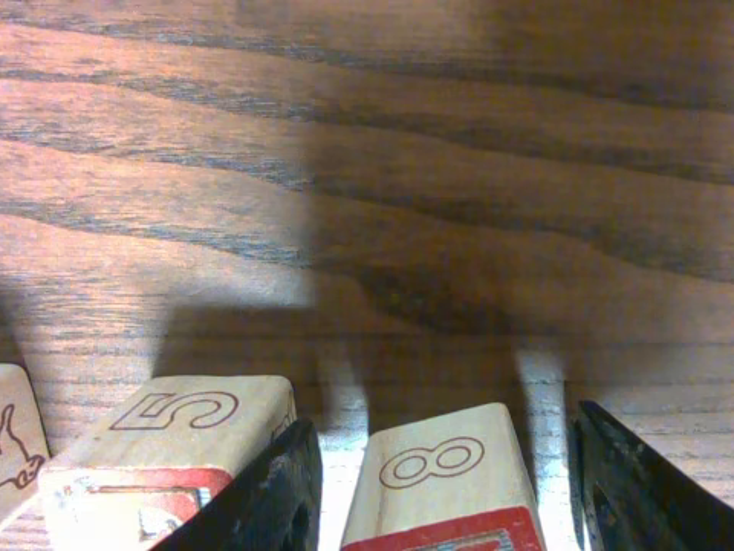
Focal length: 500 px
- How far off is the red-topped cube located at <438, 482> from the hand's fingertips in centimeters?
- About 1.6 centimetres.
